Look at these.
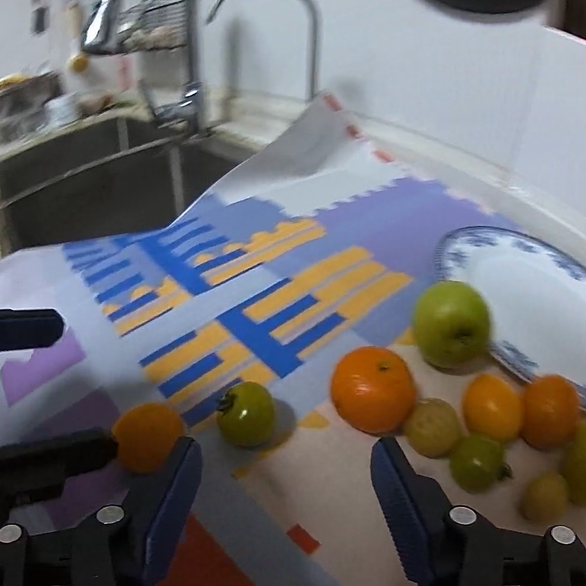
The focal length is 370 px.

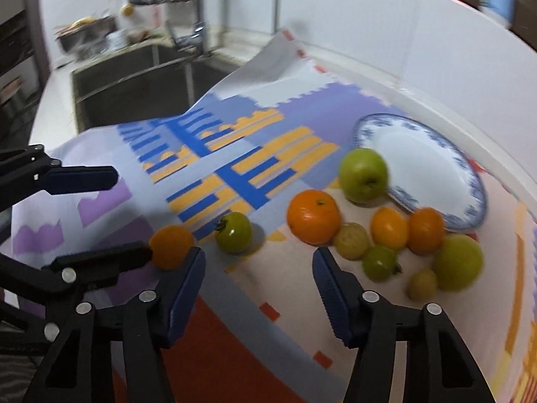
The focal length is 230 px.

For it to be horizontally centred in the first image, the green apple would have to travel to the left.
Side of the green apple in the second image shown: right.
